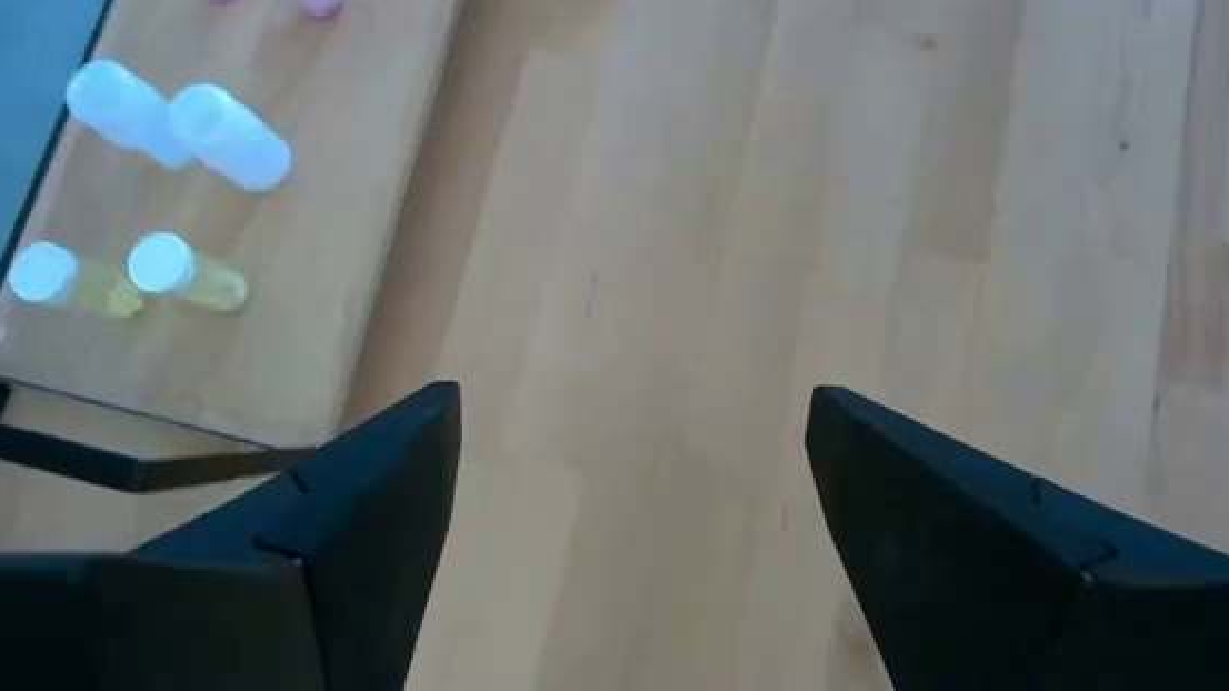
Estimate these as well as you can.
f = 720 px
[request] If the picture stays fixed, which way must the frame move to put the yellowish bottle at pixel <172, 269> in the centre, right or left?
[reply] Left.
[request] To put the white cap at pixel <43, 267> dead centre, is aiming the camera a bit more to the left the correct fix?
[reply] Yes.
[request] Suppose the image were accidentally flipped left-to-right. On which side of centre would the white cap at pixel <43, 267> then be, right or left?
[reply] Right.
